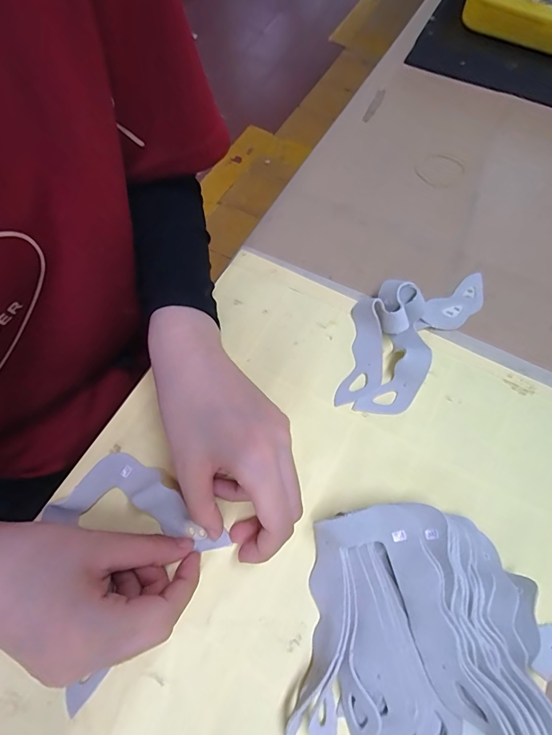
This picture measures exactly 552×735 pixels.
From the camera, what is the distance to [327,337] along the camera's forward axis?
1.023 ft

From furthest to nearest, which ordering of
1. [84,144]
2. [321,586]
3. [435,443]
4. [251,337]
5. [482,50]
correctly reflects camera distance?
[482,50] → [251,337] → [435,443] → [321,586] → [84,144]

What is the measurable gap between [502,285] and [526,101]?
23.6cm

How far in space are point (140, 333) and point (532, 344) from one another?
13.08 inches

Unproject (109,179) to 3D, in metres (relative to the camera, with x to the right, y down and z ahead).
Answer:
(-0.099, -0.112, 0.229)

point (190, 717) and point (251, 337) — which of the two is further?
point (251, 337)

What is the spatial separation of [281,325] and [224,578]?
186 millimetres

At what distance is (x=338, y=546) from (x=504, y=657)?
0.323ft

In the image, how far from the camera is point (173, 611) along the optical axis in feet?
0.687

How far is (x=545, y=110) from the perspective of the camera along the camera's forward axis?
15.80 inches

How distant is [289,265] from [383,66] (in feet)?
0.890

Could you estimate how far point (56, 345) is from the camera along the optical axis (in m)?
0.294

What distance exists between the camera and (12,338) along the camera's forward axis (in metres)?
0.259

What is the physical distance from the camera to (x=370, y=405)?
0.285 meters

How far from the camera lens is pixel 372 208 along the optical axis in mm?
368

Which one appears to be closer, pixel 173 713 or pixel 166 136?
pixel 173 713

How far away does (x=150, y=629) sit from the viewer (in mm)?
203

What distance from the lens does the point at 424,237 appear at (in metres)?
0.348

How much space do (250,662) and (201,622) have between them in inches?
1.43

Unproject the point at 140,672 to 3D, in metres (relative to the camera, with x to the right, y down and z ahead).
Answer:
(-0.079, 0.177, 0.224)

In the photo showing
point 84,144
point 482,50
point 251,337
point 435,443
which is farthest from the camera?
point 482,50

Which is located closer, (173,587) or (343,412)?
(173,587)

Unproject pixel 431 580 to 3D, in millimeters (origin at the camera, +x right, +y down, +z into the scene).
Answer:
(85, 116, 210)
